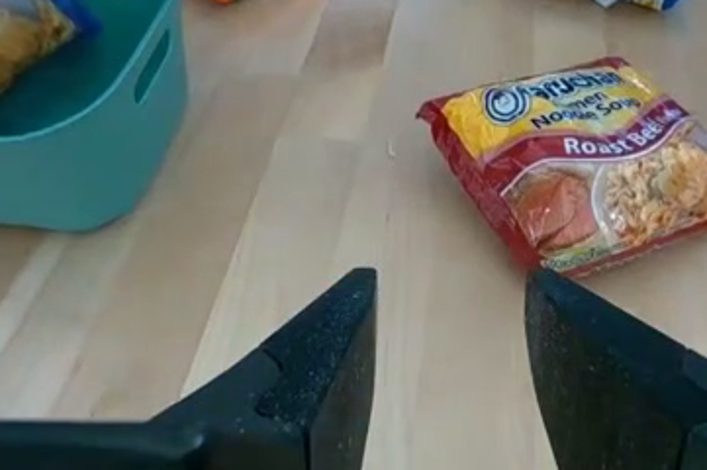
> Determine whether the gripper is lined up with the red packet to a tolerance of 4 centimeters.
no
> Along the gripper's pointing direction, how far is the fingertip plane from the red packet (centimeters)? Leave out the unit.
17
